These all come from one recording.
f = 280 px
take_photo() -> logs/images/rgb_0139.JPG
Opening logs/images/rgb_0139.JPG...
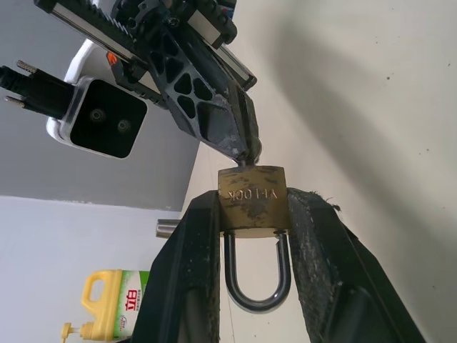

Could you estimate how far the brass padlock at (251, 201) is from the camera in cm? ~9.4 cm
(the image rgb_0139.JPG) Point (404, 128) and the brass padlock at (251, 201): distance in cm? ~9.2 cm
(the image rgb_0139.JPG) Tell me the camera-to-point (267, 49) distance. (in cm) ~31.8 cm
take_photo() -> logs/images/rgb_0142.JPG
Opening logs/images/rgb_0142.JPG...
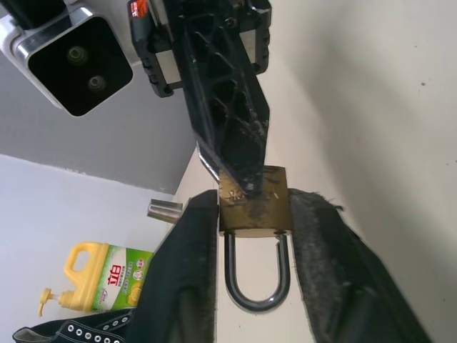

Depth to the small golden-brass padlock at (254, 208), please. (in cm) ~9.9 cm
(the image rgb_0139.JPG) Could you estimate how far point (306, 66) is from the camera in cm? ~23.1 cm
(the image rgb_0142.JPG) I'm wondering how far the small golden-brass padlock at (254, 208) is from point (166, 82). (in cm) ~8.2 cm
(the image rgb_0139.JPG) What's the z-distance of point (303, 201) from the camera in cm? ~8.4 cm
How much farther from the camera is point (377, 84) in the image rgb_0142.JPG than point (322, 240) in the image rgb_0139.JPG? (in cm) 10.6 cm
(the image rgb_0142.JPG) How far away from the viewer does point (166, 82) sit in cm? ~14.1 cm
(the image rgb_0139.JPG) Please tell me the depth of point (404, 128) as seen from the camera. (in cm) ~13.3 cm
